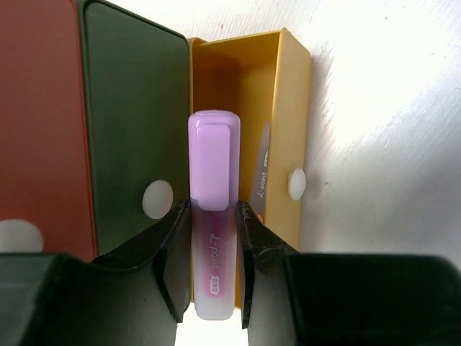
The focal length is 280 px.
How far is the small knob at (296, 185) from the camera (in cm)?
18.4
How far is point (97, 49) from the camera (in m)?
0.118
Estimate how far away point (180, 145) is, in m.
0.175
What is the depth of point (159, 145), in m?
0.159
